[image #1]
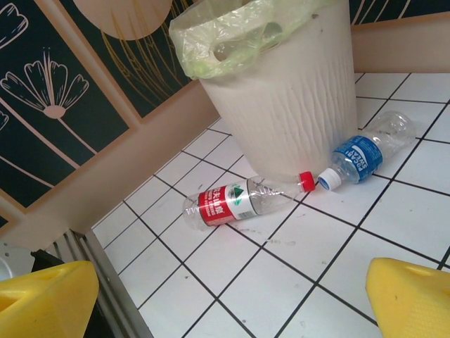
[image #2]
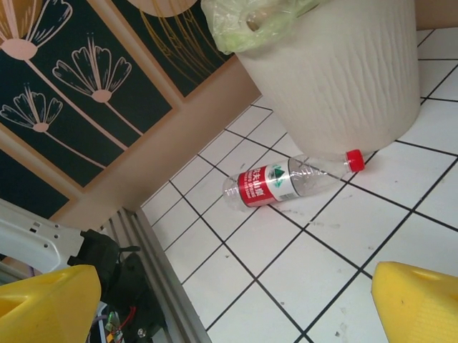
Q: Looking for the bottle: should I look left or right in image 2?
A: right
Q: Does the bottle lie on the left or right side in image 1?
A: right
